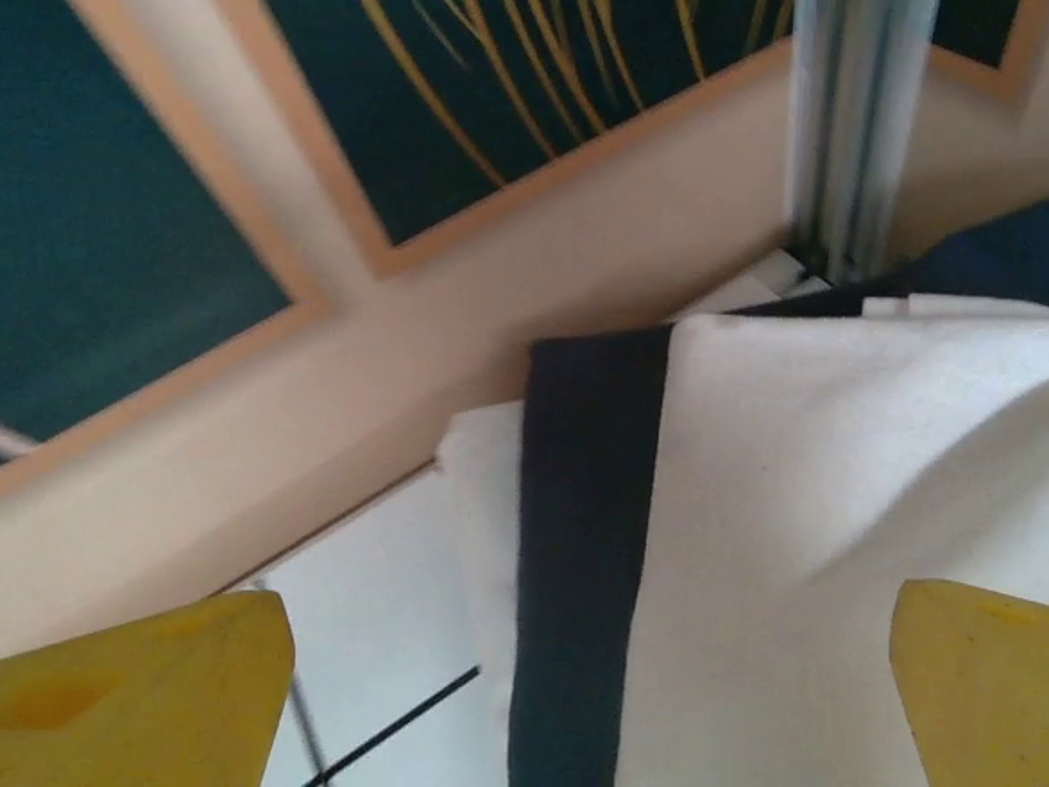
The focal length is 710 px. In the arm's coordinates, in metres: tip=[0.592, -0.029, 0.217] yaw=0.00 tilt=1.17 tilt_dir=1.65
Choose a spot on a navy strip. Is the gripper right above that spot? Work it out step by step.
Navy strip: at (582, 539)
Spot straight below the gripper: (660, 759)
Gap right in the image ≈ -0.020 m
Gap up in the image ≈ 0.064 m
Image right, in the arm's axes = (cos(yaw), sin(yaw)) = (cos(0.00), sin(0.00)) = (1.000, 0.000)
Image up, in the arm's axes = (-sin(yaw), cos(yaw)) = (0.000, 1.000)
Move = gap right * image right + gap up * image up = -0.020 * (1.000, 0.000) + 0.064 * (0.000, 1.000) = (-0.020, 0.064) m
New position = tip + move = (0.592, -0.029) + (-0.020, 0.064) = (0.572, 0.035) m
Length of the move = sqrt((-0.020)^2 + 0.064^2) = 0.067 m
Lined up (within 0.02 m)? 0.067 >= 0.02, so no
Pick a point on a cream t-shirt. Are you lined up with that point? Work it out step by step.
Cream t-shirt: at (860, 521)
Spot straight below the gripper: (660, 759)
Gap right in the image ≈ 0.052 m
Gap up in the image ≈ 0.043 m
Image right, in the arm's axes = (cos(yaw), sin(yaw)) = (cos(0.00), sin(0.00)) = (1.000, 0.000)
Image up, in the arm's axes = (-sin(yaw), cos(yaw)) = (0.000, 1.000)
Move = gap right * image right + gap up * image up = 0.052 * (1.000, 0.000) + 0.043 * (0.000, 1.000) = (0.052, 0.043) m
New position = tip + move = (0.592, -0.029) + (0.052, 0.043) = (0.644, 0.014) m
Length of the move = sqrt(0.052^2 + 0.043^2) = 0.067 m
Lined up (within 0.02 m)? 0.067 >= 0.02, so no
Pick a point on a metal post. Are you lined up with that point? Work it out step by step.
Metal post: at (860, 90)
Spot straight below the gripper: (660, 759)
Gap right in the image ≈ 0.114 m
Gap up in the image ≈ 0.271 m
Image right, in the arm's axes = (cos(yaw), sin(yaw)) = (cos(0.00), sin(0.00)) = (1.000, 0.000)
Image up, in the arm's axes = (-sin(yaw), cos(yaw)) = (0.000, 1.000)
Move = gap right * image right + gap up * image up = 0.114 * (1.000, 0.000) + 0.271 * (0.000, 1.000) = (0.114, 0.271) m
New position = tip + move = (0.592, -0.029) + (0.114, 0.271) = (0.706, 0.242) m
Length of the move = sqrt(0.114^2 + 0.271^2) = 0.294 m
Lined up (within 0.02 m)? 0.294 >= 0.02, so no
